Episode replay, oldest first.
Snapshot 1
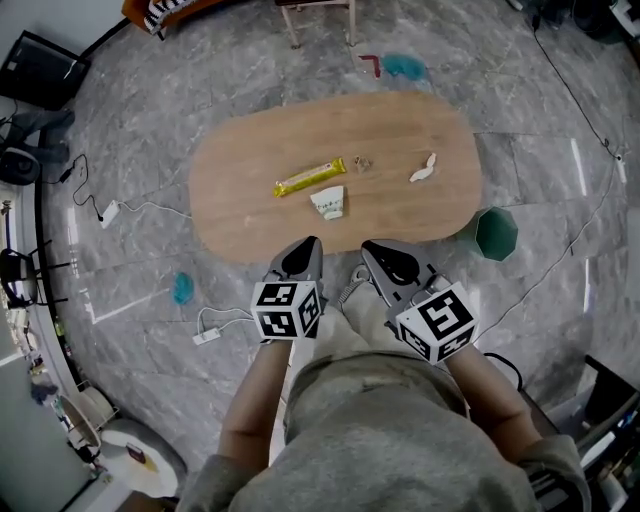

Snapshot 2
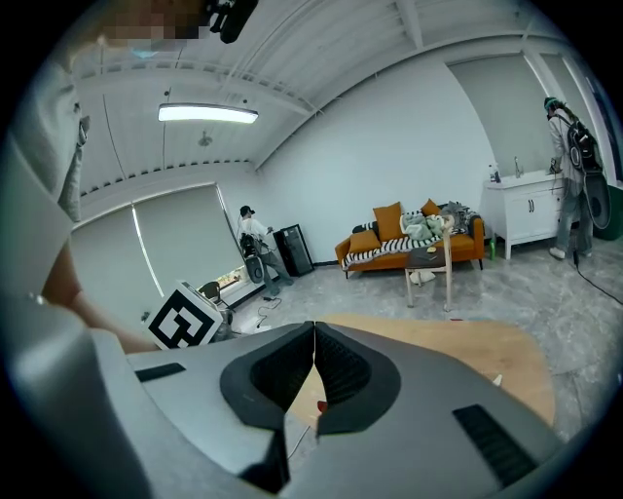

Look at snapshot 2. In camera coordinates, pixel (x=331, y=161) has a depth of 2.18m.
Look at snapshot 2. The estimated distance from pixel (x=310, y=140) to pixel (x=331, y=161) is 0.60m.
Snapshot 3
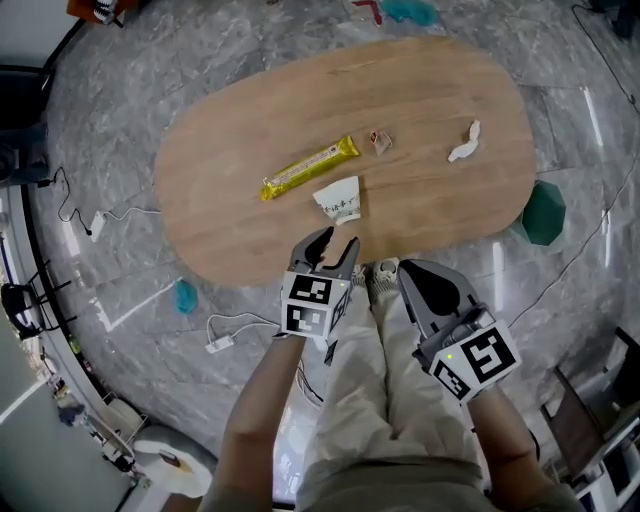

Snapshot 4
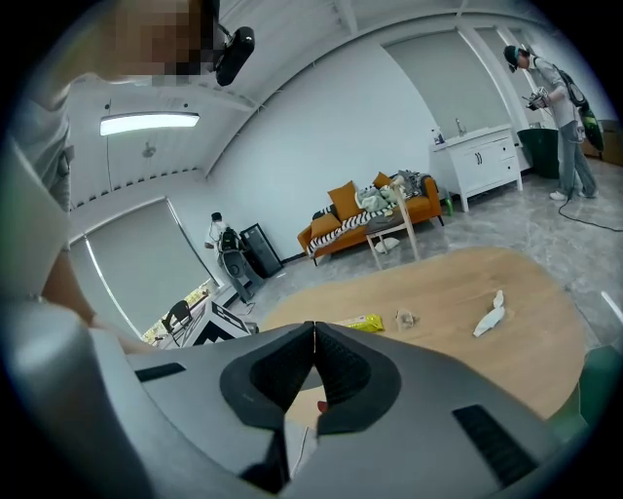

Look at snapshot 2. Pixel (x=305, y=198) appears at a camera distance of 2.72m.
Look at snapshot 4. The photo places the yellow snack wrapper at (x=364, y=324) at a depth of 0.33m.
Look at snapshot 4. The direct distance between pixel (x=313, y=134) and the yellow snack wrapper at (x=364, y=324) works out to 2.40m.
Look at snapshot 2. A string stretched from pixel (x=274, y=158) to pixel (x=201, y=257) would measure 2.53m.
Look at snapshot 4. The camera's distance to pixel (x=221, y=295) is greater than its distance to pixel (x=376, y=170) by 0.70m.
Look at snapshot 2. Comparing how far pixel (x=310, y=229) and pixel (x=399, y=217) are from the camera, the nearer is pixel (x=399, y=217).
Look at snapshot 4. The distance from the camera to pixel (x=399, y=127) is 1.40m.
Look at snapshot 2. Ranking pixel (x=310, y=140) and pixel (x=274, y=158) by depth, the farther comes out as pixel (x=274, y=158).
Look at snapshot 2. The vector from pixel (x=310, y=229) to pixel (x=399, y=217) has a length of 1.68m.
